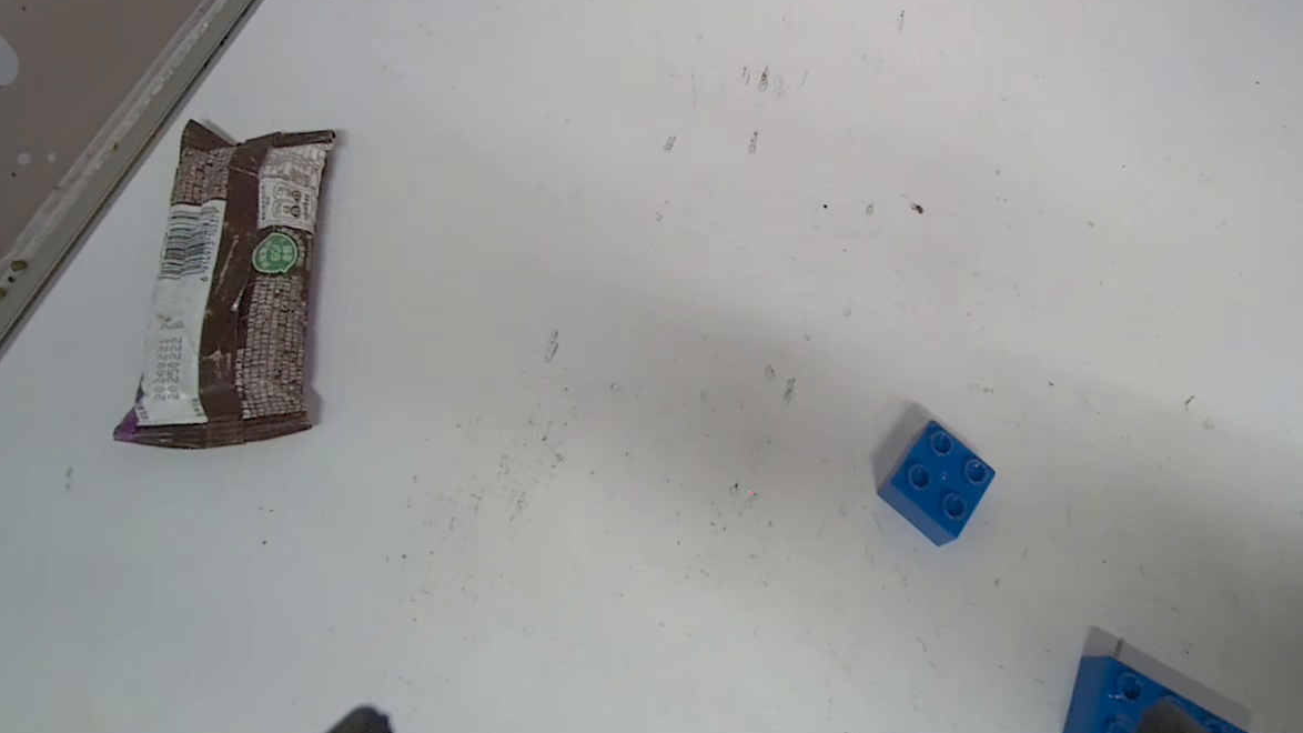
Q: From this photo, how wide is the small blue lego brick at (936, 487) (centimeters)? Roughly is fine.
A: 3 centimeters.
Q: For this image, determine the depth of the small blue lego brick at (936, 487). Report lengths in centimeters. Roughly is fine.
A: 29 centimeters.
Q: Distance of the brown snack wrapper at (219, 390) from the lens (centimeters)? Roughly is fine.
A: 27 centimeters.
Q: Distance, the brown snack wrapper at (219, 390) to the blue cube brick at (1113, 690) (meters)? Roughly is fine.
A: 0.33 meters.
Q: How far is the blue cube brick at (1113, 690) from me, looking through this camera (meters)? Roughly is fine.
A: 0.26 meters.
